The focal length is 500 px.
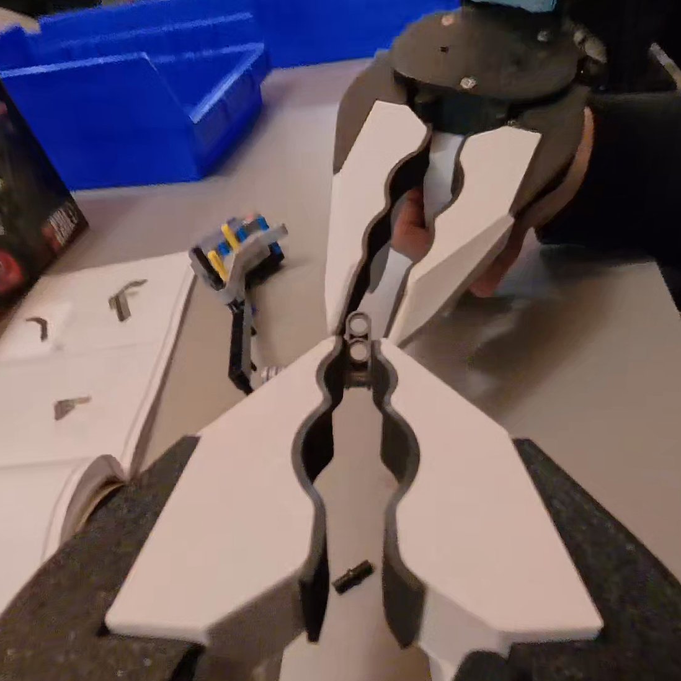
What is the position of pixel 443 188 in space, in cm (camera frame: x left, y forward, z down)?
(-4.6, 22.8, -6.4)

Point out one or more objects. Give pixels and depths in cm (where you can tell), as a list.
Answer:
- loose black pin (351, 573): 17.8 cm
- partly built lego assembly (243, 265)

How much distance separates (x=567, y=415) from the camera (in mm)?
219

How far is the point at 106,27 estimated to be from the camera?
0.603 meters

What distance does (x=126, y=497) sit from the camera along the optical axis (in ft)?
0.268

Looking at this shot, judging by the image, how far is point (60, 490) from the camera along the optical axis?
199 mm

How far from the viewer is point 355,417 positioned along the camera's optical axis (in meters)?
0.241

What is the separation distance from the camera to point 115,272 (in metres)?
0.382

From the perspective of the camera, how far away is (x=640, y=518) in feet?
0.584

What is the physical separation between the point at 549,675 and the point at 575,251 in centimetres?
29.4

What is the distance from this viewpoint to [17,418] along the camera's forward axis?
0.279 metres

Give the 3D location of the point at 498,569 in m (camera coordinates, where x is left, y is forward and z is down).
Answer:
(-0.023, 0.067, 0.033)
